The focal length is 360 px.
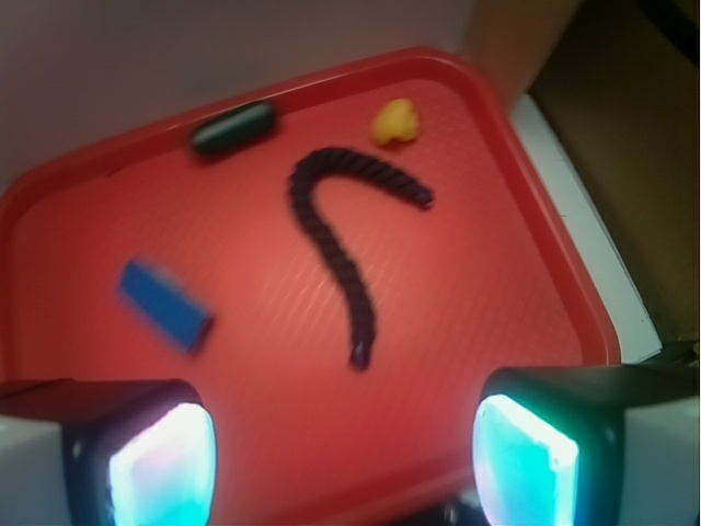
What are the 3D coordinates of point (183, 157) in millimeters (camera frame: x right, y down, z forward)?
(-116, -86, 277)

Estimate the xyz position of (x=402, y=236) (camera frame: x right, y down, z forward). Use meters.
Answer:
(0.049, -0.023, 0.257)

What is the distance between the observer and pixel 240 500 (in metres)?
0.217

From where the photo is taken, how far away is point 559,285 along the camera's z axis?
0.799ft

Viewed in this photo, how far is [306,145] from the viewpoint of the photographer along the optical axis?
0.276 metres

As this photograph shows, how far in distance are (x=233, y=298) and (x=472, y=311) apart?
0.163 metres

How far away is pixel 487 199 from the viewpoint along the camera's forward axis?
262 millimetres

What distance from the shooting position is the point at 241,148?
0.909 ft

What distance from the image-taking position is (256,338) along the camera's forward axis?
9.51 inches

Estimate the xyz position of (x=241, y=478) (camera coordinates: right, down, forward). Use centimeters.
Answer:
(-5.7, 13.1, 22.0)

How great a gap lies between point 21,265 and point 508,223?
36.8 centimetres

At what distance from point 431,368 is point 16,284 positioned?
0.310m

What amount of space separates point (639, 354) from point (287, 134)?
30.8 centimetres

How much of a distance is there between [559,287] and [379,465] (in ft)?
0.556

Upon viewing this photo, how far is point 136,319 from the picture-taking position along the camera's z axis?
0.247 metres

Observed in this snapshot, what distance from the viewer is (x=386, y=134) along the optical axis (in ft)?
0.877

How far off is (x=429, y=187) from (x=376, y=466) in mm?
190

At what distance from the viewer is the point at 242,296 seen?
24.9 cm
